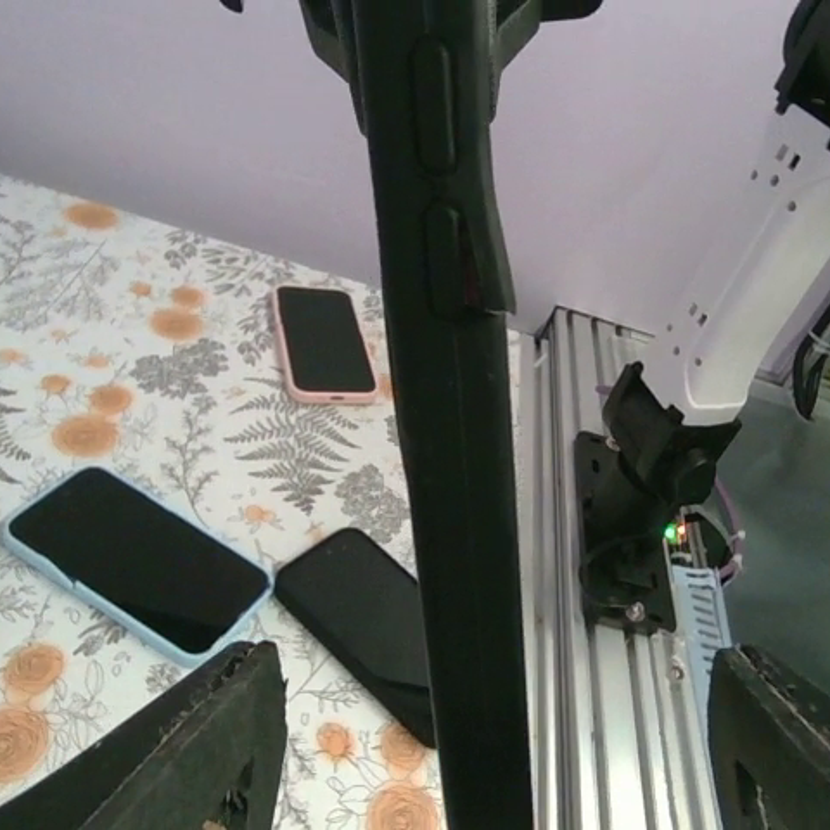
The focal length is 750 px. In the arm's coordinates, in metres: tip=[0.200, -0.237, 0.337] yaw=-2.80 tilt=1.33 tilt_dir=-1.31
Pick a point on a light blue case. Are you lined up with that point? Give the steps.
Light blue case: at (139, 630)
Where the gripper would land if it went straight down: (499, 683)
Gap right in the picture ≈ -0.109 m
Gap up in the picture ≈ 0.194 m
Picture right, in the arm's axes = (cos(yaw), sin(yaw)) = (cos(-2.80), sin(-2.80)) = (-0.942, -0.335)
Picture up, in the arm's axes = (-sin(yaw), cos(yaw)) = (0.335, -0.942)
Move = gap right × picture right + gap up × picture up = -0.109 × (-0.942, -0.335) + 0.194 × (0.335, -0.942) = (0.168, -0.146) m
Target = tip + move = (0.200, -0.237) + (0.168, -0.146) = (0.368, -0.383) m
Distance to move = √(0.168² + (-0.146)²) = 0.223 m
Lined up (within 0.02 m)? 0.223 ≥ 0.02, so no
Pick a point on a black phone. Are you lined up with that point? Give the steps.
Black phone: at (346, 588)
Where the gripper would land if it went straight down: (499, 683)
Gap right in the picture ≈ 0.001 m
Gap up in the picture ≈ 0.247 m
Picture right, in the arm's axes = (cos(yaw), sin(yaw)) = (cos(-2.80), sin(-2.80)) = (-0.942, -0.335)
Picture up, in the arm's axes = (-sin(yaw), cos(yaw)) = (0.335, -0.942)
Move = gap right × picture right + gap up × picture up = 0.001 × (-0.942, -0.335) + 0.247 × (0.335, -0.942) = (0.082, -0.233) m
Target = tip + move = (0.200, -0.237) + (0.082, -0.233) = (0.282, -0.470) m
Distance to move = √(0.082² + (-0.233)²) = 0.247 m
Lined up (within 0.02 m)? 0.247 ≥ 0.02, so no
